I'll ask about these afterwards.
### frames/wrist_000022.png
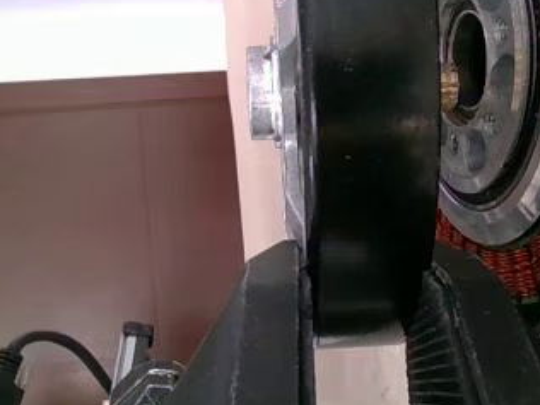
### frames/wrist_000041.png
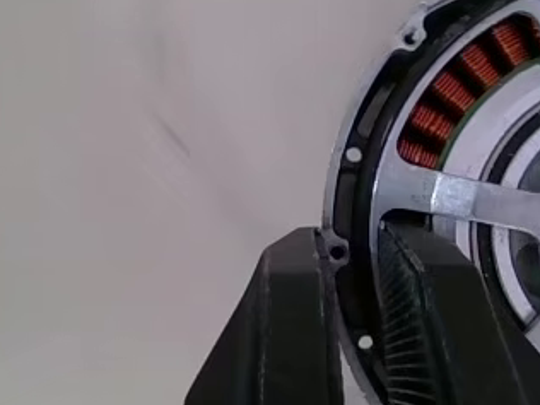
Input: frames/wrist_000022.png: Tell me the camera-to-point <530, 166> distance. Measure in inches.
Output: 3.7 inches, roughly.
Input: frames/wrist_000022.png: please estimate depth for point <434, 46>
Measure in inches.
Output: 2.9 inches or so.
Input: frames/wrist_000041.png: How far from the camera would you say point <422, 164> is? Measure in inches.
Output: 4.0 inches.
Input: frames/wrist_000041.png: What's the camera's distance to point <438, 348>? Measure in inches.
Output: Point <438, 348> sits about 2.6 inches away.
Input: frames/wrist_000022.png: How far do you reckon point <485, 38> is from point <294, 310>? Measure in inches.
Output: I'd say 2.2 inches.
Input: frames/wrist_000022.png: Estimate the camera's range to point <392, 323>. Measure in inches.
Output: That's 3.3 inches.
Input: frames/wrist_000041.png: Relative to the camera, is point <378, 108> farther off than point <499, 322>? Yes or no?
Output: yes
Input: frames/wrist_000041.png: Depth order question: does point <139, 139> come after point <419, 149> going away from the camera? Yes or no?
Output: yes
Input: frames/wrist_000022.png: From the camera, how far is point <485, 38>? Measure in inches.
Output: Estimated at 4.1 inches.
